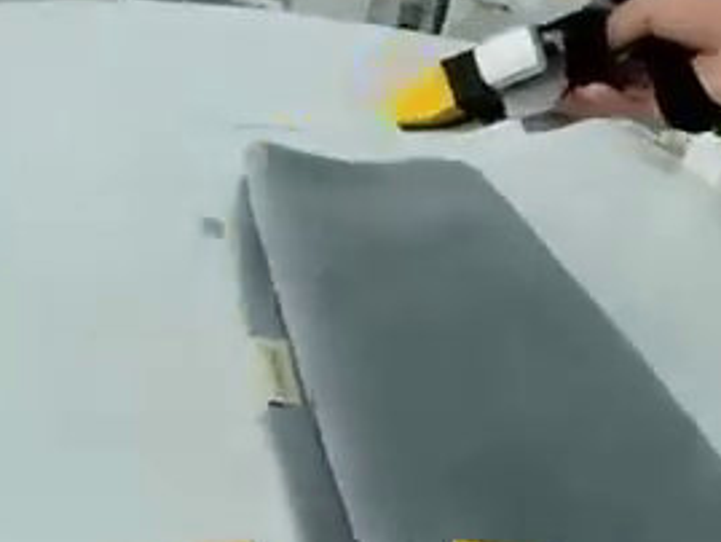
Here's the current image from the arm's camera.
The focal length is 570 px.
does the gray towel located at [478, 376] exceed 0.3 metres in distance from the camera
No

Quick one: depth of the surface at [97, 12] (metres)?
About 0.772 metres

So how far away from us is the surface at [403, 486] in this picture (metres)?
About 0.194 metres

